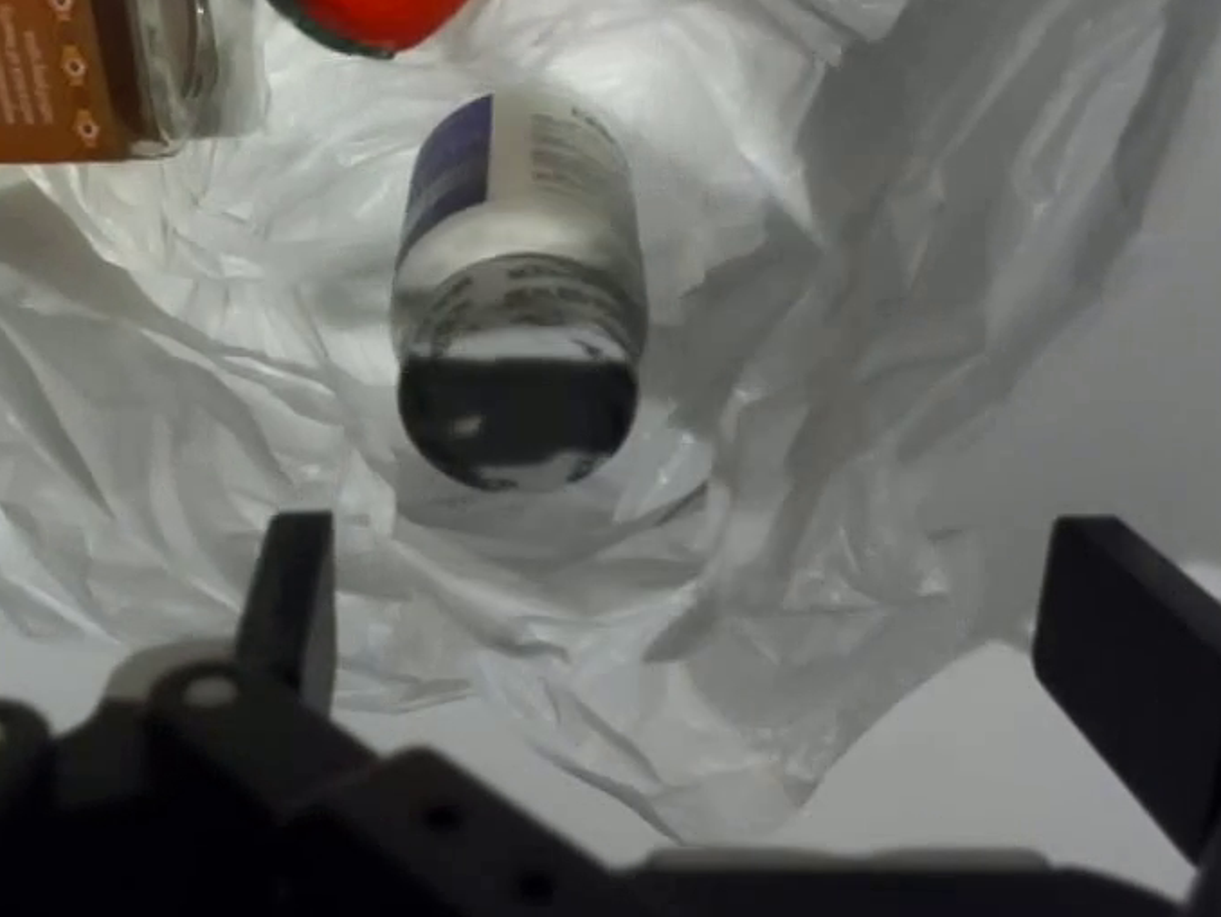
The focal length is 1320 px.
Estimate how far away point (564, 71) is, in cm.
25.9
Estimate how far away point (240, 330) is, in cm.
29.9
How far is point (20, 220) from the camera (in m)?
0.27
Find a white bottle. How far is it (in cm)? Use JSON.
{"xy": [521, 265], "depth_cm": 20.7}
